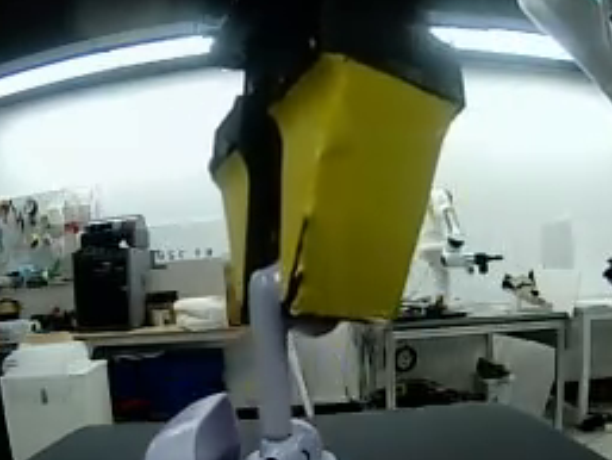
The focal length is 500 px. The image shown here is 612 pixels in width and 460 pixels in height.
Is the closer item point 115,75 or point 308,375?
point 308,375

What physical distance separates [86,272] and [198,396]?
966mm

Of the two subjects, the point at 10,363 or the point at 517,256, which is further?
the point at 517,256

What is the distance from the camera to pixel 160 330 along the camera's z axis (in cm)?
257.4

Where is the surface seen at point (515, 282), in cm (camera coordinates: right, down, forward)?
(111.1, 24.4, 250.1)

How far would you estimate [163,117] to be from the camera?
332.2 cm

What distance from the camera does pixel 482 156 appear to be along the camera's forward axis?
324.6 centimetres

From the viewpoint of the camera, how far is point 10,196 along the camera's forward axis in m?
3.255

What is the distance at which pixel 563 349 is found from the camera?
230.1 centimetres

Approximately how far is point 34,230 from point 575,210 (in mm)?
3770

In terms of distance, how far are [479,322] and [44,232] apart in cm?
282.3

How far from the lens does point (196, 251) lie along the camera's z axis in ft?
10.329

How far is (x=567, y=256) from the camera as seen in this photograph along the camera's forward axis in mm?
2746

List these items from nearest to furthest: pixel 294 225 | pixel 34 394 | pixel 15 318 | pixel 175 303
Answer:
pixel 294 225, pixel 34 394, pixel 175 303, pixel 15 318

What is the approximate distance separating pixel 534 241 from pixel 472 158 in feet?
2.271

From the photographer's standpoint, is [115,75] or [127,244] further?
[115,75]

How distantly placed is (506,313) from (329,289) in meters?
2.457

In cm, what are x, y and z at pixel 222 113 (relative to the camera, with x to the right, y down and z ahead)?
(-55.1, -80.2, 331.9)

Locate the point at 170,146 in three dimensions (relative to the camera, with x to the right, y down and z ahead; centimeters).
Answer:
(-90.0, -58.3, 328.5)

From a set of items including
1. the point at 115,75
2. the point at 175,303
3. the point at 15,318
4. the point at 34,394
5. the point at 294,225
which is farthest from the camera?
the point at 115,75

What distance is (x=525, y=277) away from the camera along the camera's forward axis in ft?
8.261

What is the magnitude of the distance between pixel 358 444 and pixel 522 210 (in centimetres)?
298.4

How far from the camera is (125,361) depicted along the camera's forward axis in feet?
8.776
